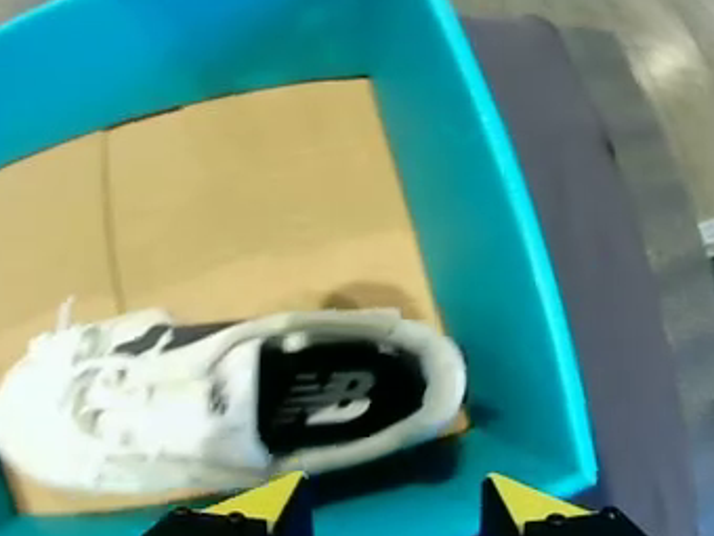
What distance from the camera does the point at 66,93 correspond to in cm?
23.4

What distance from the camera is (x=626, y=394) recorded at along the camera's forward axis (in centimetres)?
30.6

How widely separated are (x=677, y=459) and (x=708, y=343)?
121 millimetres

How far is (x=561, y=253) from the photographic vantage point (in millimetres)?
323

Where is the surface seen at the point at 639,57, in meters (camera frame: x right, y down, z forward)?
(1.172, -0.950, 1.464)

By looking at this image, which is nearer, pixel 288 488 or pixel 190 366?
pixel 288 488

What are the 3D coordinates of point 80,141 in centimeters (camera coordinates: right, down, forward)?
(-21.6, -10.3, 28.7)

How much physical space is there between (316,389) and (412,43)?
7.79 inches

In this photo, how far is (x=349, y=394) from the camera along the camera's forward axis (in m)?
0.227

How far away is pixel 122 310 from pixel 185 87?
15.9cm

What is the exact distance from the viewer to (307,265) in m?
0.293

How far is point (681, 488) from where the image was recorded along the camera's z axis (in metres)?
0.294

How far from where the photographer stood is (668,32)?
155.9 centimetres

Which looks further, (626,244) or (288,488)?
(626,244)

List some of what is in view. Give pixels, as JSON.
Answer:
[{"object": "white lace-up sneaker", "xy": [223, 408]}]

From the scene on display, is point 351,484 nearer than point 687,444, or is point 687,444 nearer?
point 351,484

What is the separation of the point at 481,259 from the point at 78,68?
0.269 metres

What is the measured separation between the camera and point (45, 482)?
191 mm
